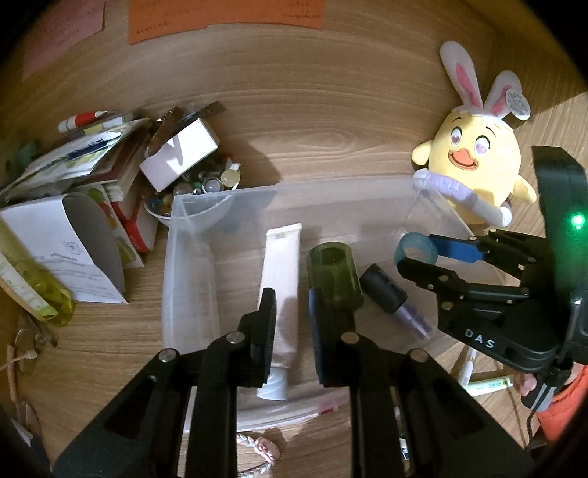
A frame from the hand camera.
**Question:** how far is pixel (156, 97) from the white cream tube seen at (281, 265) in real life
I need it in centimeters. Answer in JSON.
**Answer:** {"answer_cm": 22.6}

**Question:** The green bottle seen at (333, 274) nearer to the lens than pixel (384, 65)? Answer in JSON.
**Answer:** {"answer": true}

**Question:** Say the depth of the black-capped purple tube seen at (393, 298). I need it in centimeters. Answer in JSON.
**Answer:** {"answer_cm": 17.5}

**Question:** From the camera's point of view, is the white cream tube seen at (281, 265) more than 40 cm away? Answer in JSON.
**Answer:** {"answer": false}

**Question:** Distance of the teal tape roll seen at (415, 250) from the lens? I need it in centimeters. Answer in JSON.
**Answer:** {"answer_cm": 18.2}

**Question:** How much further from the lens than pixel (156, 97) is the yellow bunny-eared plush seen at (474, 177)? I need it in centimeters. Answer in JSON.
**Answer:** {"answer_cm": 4.0}

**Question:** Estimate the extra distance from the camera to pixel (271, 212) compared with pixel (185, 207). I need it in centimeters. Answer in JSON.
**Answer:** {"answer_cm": 3.1}

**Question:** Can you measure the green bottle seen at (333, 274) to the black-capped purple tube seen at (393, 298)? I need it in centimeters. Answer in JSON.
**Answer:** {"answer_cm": 5.9}

